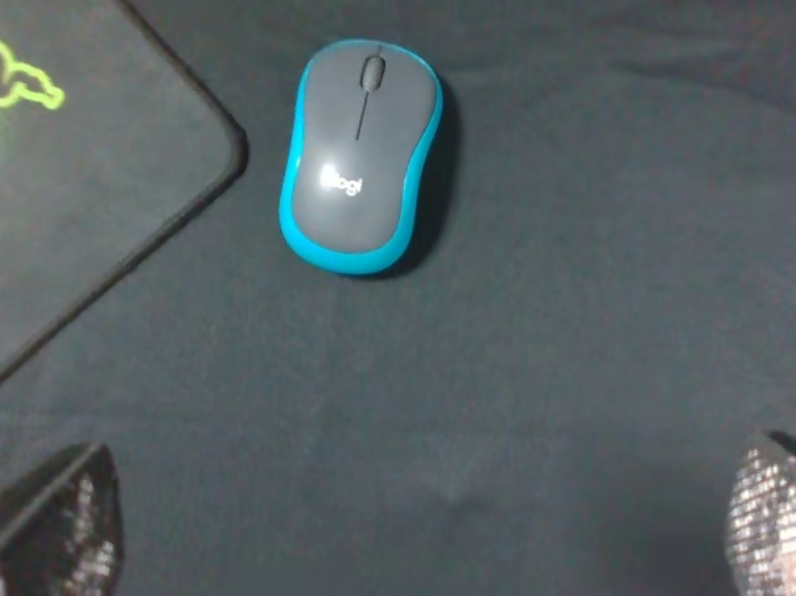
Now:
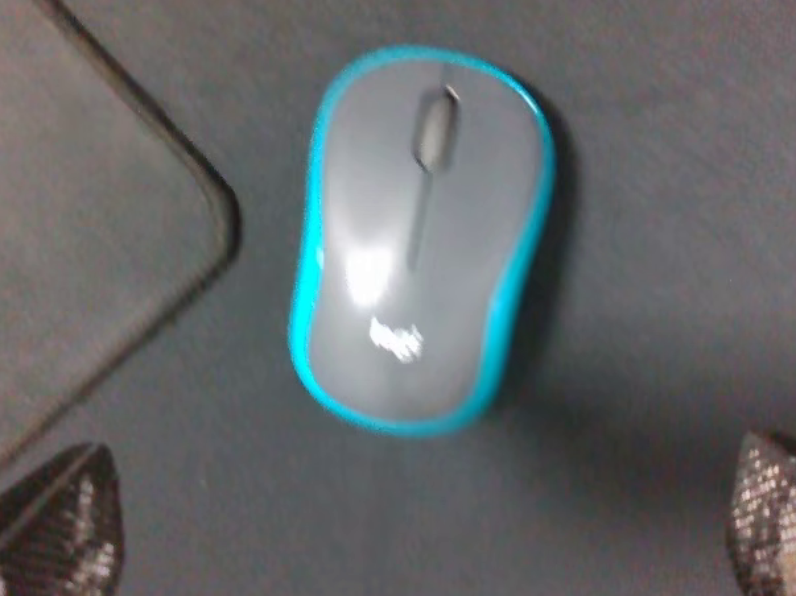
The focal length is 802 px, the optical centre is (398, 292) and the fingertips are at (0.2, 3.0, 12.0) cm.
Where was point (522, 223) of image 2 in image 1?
[424, 126]
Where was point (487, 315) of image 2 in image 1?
[405, 177]
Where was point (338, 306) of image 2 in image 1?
[312, 168]
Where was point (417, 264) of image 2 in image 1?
[359, 137]
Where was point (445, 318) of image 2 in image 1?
[378, 172]
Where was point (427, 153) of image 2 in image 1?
[366, 80]
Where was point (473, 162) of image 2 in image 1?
[395, 93]
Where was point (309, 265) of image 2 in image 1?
[294, 152]
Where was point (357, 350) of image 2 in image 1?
[322, 193]
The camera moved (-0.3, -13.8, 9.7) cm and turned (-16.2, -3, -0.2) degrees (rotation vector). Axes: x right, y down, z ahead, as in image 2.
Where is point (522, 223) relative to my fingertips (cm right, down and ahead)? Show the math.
Same point in image 1: (424, 126)
Lens distortion: small
With the camera's turn undone = (424, 126) rotated by (16.2, 3, 0.2) degrees = (473, -133)
Disparity in y = -133 - 223 = -356 px
Pixels from centre = -133 - 292 = -425 px
Depth = (focal length * move down - pixels from centre * move ahead) / disparity = (802 * (-13.8) - (-425) * 9.7) / (-356) = (-11067.6 - (-4122.5)) / (-356) = -6945.1 / (-356) = 19.5 cm
Right of the camera = (x - centre x) * depth / focal length = (522 - 398) * 19.5 / 802 = 3.0 cm
Down from the camera = (y - centre y) * depth / focal length = (223 - 292) * 19.5 / 802 = -1.7 cm
From the fingertips = (right, down, depth) - fingertips = (3.0, -1.7, 19.5) - (0.2, 3.0, 12.0) = (2.8, -4.7, 7.5) cm
If I closed now, would that point be between the fingertips? no
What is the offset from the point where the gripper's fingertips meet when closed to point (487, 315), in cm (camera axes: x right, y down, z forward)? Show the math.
Same point in image 1: (405, 177)
Lens distortion: small
With the camera's turn undone = (405, 177) rotated by (16.2, 3, 0.2) degrees = (451, -72)
Disparity in y = -72 - 315 = -387 px
Pixels from centre = -72 - 292 = -364 px
Depth = (focal length * move down - pixels from centre * move ahead) / disparity = (802 * (-13.8) - (-364) * 9.7) / (-387) = (-11067.6 - (-3530.8)) / (-387) = -7536.8 / (-387) = 19.5 cm
Right of the camera = (x - centre x) * depth / focal length = (487 - 398) * 19.5 / 802 = 2.2 cm
Down from the camera = (y - centre y) * depth / focal length = (315 - 292) * 19.5 / 802 = 0.6 cm
From the fingertips = (right, down, depth) - fingertips = (2.2, 0.6, 19.5) - (0.2, 3.0, 12.0) = (2.0, -2.4, 7.5) cm
If I closed now, would that point be between the fingertips? no
